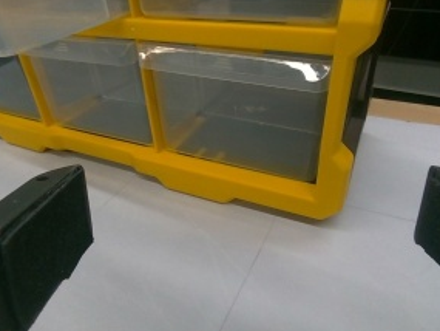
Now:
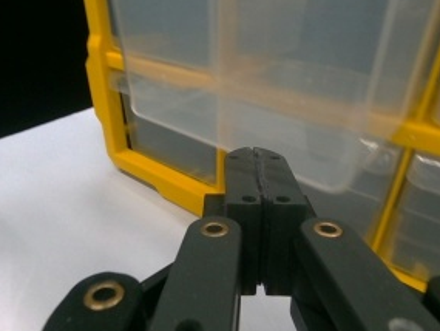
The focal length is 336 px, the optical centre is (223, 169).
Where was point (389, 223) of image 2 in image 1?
[155, 112]
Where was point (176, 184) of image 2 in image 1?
[10, 126]
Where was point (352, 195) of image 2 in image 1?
[126, 95]
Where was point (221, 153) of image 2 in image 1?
[34, 86]
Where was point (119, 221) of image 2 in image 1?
out of view
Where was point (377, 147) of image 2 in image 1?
[115, 44]
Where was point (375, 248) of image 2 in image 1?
[154, 137]
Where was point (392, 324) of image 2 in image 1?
on the gripper
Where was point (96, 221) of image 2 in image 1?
out of view
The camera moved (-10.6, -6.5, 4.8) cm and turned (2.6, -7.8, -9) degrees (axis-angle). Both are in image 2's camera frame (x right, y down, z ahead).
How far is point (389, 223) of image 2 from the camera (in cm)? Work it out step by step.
Match in image 1: (155, 112)
Lens distortion: small
Corrected for the turn = (155, 112) rotated by (-2.6, 7.8, 9) degrees = (210, 122)
Parallax in x = 210 − 389 = -179 px
Pixels from centre = 210 − 223 = -13 px
Depth = (focal length × move right − pixels from centre × move ahead) ÷ parallax = (336 × (-10.6) − (-13) × 4.8) ÷ (-179) = (-3561.6 − (-62.4)) ÷ (-179) = -3499.2 ÷ (-179) = 19.5 cm
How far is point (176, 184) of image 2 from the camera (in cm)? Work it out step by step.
Match in image 1: (10, 126)
Lens distortion: small
Corrected for the turn = (10, 126) rotated by (-2.6, 7.8, 9) degrees = (78, 117)
Parallax in x = 78 − 176 = -98 px
Pixels from centre = 78 − 223 = -145 px
Depth = (focal length × move right − pixels from centre × move ahead) ÷ parallax = (336 × (-10.6) − (-145) × 4.8) ÷ (-98) = (-3561.6 − (-696)) ÷ (-98) = -2865.6 ÷ (-98) = 29.2 cm
